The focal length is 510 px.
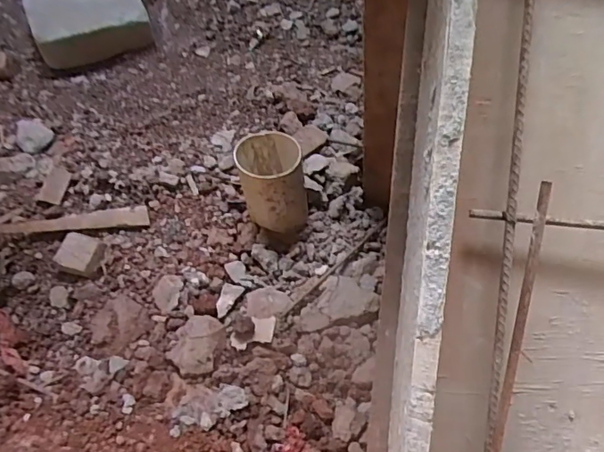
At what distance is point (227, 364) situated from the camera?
0.659 metres

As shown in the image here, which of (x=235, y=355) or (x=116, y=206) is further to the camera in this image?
(x=116, y=206)

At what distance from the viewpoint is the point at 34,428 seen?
61.3 centimetres

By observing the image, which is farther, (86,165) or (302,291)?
(86,165)

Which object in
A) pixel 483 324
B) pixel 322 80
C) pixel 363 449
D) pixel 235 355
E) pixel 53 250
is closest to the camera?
pixel 483 324

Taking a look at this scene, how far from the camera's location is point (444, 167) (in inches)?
12.20

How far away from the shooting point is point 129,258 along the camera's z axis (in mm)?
755

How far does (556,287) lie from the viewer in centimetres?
47.1

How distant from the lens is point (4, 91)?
37.19 inches

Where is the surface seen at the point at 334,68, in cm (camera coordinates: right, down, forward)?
(6.1, -29.1, 96.0)

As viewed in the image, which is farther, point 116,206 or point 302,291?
point 116,206

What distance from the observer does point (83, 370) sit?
66.6 cm

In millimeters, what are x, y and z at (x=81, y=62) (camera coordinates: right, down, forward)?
(-394, -292, 959)

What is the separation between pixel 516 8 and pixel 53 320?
668mm

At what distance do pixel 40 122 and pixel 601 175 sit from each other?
2.740 feet

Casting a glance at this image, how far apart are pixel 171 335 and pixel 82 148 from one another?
36.1 centimetres

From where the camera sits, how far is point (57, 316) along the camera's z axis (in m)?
0.712

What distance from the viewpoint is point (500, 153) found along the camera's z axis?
465mm

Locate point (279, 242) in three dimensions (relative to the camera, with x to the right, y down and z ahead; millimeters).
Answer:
(-31, 24, 738)

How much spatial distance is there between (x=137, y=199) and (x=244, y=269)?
0.211m

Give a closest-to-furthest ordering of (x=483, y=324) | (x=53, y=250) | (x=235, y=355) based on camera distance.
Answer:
(x=483, y=324), (x=235, y=355), (x=53, y=250)

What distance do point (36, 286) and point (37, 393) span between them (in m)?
0.157

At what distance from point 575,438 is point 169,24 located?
958 mm
